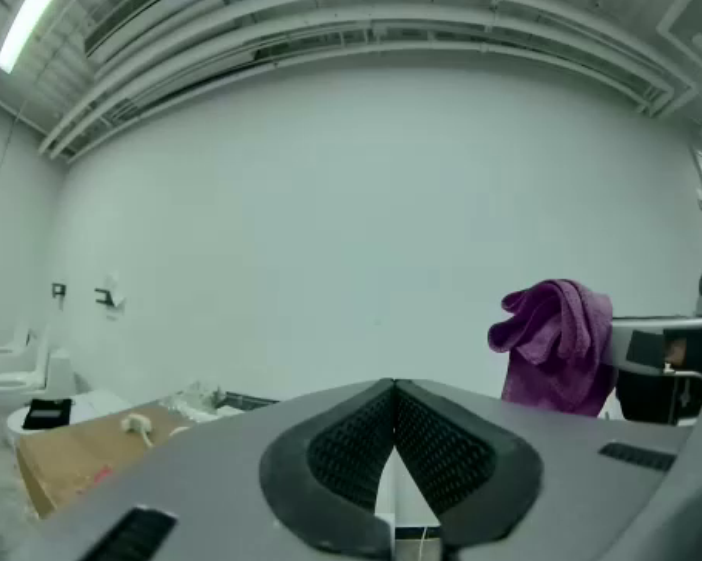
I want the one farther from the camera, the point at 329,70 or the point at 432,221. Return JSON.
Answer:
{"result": "point at 329,70"}
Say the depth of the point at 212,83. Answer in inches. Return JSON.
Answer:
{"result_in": 50.1}
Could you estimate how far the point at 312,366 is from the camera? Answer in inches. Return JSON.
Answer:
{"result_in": 37.8}
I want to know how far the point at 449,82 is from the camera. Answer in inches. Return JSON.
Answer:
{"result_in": 39.6}
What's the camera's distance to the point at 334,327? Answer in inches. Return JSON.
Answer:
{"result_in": 37.9}
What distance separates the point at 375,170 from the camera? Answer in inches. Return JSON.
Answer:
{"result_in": 40.0}
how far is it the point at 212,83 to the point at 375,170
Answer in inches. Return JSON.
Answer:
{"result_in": 58.2}
